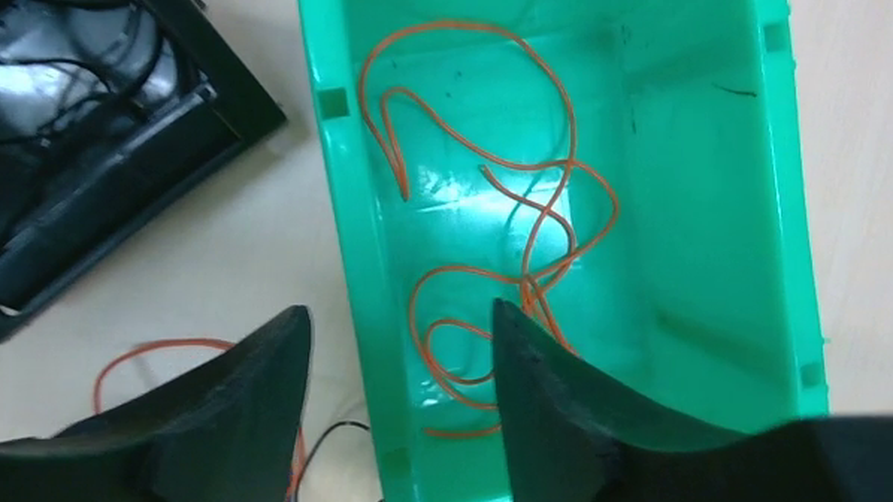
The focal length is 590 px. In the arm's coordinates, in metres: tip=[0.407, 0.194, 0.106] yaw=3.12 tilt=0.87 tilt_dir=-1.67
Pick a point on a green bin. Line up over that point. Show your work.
Green bin: at (659, 11)
Spot straight below the gripper: (400, 316)
Offset right in the image ≈ 0.082 m
Offset up in the image ≈ 0.089 m
Image right, in the arm's axes = (cos(yaw), sin(yaw)) = (cos(3.12), sin(3.12)) = (-1.000, 0.022)
Image up, in the arm's axes = (-sin(yaw), cos(yaw)) = (-0.022, -1.000)
Move = offset right × image right + offset up × image up = 0.082 × (-1.000, 0.022) + 0.089 × (-0.022, -1.000) = (-0.084, -0.087) m
New position = tip + move = (0.407, 0.194) + (-0.084, -0.087) = (0.323, 0.107) m
Length of the move = √((-0.084)² + (-0.087)²) = 0.121 m
Lined up before the move (within 0.02 m)? 0.121 ≥ 0.02, so no
